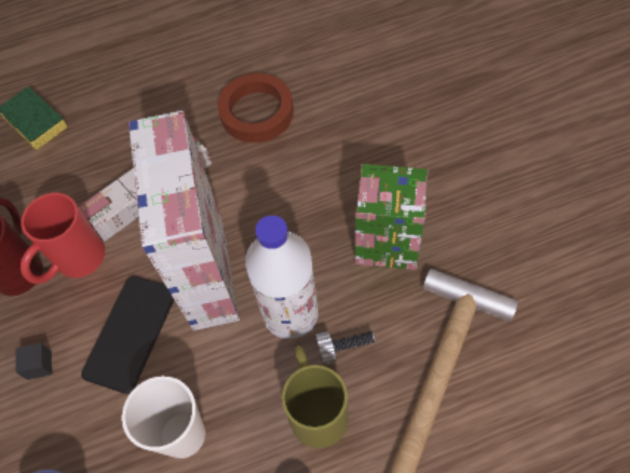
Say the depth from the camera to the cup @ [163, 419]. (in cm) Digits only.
75.6

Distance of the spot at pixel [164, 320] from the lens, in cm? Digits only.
82.8

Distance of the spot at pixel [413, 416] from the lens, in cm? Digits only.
73.9

